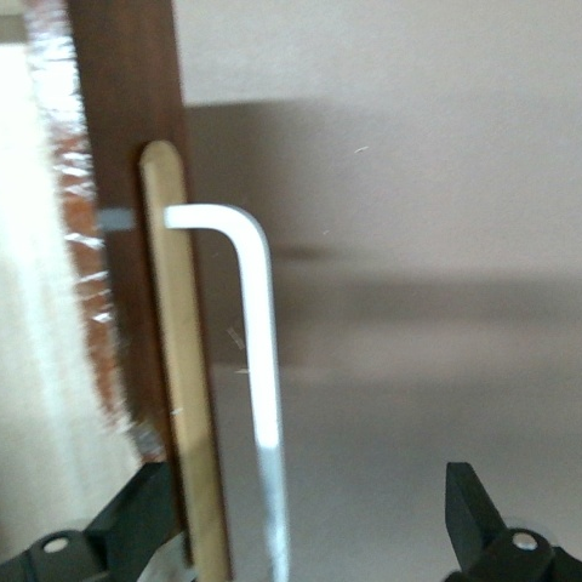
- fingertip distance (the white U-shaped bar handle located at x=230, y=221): 91 mm
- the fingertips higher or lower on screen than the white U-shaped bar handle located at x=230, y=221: lower
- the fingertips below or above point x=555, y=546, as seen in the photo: above
